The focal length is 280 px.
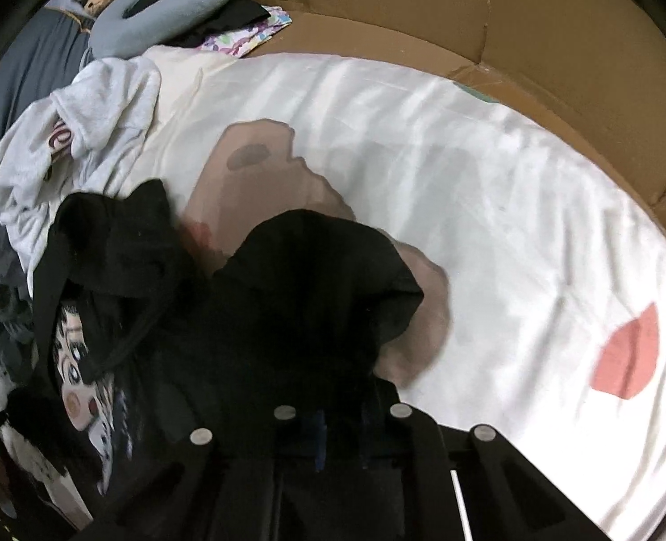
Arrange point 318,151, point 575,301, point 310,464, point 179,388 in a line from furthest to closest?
point 318,151 → point 179,388 → point 575,301 → point 310,464

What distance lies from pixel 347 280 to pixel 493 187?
10.2 cm

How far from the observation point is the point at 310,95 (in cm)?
18.6

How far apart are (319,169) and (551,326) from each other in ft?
0.533

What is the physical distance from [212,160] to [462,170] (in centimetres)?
18.6

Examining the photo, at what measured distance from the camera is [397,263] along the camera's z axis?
12.5 cm

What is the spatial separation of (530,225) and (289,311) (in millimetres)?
140

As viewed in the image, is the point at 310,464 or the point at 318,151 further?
the point at 318,151

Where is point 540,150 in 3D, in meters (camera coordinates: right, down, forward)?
(0.138, -0.084, 0.131)

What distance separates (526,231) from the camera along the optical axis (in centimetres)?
12.3

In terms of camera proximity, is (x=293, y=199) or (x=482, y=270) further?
(x=293, y=199)

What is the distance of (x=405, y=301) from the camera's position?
125mm

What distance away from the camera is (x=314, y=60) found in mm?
206

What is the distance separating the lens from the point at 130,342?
0.135 m

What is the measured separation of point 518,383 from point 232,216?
19.7cm

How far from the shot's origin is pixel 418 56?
0.205 m

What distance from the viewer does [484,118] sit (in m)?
0.148

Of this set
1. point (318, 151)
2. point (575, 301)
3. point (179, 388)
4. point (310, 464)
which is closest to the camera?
point (310, 464)

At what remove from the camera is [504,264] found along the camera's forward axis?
12.3cm

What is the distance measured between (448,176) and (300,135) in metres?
0.103

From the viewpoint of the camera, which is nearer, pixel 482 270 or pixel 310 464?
pixel 310 464

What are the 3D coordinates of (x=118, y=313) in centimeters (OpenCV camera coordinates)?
(-14.5, 2.6, 14.0)

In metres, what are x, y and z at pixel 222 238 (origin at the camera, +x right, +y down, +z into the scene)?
(-0.074, -0.022, 0.172)
